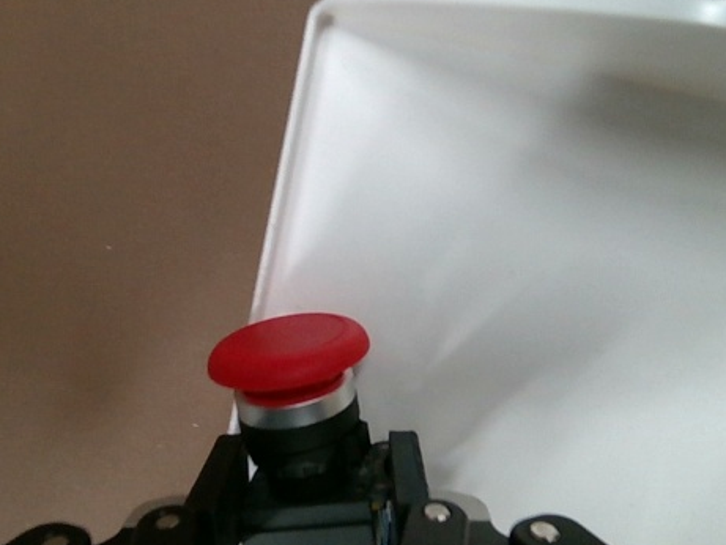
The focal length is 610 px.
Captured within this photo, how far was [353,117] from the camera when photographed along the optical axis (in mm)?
155

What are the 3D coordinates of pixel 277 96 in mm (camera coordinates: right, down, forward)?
(-43, -88, 301)

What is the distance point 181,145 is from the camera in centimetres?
31.0

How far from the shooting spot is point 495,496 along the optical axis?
0.184 meters

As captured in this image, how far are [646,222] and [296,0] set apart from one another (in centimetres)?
20.6

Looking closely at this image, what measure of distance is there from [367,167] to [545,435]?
0.311 feet

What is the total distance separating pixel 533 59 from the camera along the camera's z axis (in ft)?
0.470

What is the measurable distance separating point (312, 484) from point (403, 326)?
0.050 metres

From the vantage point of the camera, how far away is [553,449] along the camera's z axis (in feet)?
0.603

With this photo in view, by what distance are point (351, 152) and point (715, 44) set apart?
0.085 metres

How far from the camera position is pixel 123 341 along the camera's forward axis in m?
0.335

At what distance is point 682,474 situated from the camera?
0.186 metres

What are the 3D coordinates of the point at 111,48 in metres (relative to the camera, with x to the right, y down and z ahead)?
(-0.128, -0.114, 0.301)

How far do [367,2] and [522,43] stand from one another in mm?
38

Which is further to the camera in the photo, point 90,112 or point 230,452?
point 90,112

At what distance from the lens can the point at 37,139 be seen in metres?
0.314

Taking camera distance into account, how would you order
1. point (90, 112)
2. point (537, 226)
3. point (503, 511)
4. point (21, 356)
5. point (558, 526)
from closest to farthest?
point (558, 526), point (537, 226), point (503, 511), point (90, 112), point (21, 356)

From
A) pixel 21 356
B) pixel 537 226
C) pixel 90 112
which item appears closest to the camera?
pixel 537 226

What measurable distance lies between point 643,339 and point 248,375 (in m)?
0.112

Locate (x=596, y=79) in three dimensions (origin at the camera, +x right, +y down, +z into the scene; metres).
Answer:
(0.056, -0.046, 0.143)

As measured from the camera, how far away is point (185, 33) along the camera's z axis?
0.298 m

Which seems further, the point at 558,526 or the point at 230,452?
the point at 230,452

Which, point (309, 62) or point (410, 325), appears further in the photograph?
point (410, 325)
